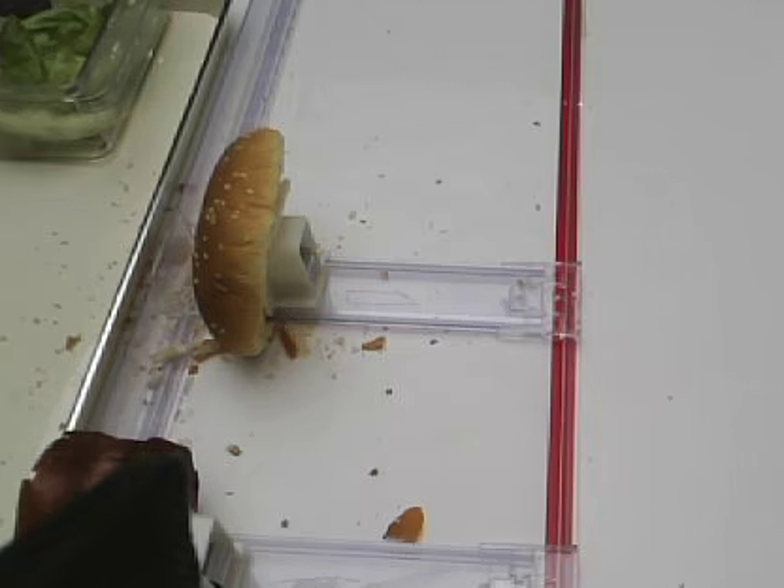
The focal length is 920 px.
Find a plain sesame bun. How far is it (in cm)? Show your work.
Pixel: (244, 193)
Endpoints: (227, 353), (247, 134)
Size in the image = √((247 − 227)² + (353 − 134)²) = 220 px
Physical size ≈ 8.6 cm
Depth = focal length × physical size / size in the image = 920 × 8.6 / 220 = 36.0 cm
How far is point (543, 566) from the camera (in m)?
0.339
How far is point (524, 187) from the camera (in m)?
0.452
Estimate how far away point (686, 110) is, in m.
0.486
